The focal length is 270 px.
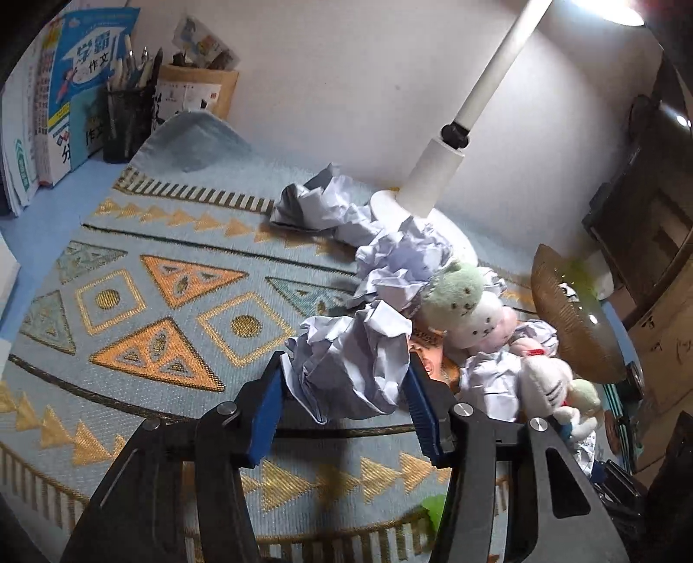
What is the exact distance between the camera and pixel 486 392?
140mm

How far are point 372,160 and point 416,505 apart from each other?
384mm

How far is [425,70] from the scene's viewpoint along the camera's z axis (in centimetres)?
24.6

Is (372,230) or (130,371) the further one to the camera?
(372,230)

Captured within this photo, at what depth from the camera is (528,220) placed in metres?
0.44

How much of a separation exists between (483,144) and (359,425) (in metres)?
0.41

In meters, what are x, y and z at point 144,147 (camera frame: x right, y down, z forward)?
(-0.203, -0.145, 0.185)

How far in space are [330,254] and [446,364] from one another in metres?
0.14

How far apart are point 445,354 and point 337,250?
0.13 meters

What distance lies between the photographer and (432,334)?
0.19 metres

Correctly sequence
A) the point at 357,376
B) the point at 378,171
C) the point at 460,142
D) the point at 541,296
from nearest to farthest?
the point at 357,376 < the point at 460,142 < the point at 541,296 < the point at 378,171

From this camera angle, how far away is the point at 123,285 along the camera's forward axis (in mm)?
135

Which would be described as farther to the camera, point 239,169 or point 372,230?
point 239,169

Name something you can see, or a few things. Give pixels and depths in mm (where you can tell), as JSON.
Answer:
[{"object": "pen holder", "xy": [126, 117]}, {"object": "crumpled paper ball", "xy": [355, 360], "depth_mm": 98}, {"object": "mat", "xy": [152, 303], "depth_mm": 138}, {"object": "small green bear", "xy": [455, 290], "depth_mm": 158}]

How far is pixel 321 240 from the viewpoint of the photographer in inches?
9.60

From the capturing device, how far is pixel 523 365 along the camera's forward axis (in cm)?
14.4

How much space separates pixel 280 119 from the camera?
0.928 ft

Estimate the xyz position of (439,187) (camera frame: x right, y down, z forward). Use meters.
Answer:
(0.118, -0.125, 0.297)
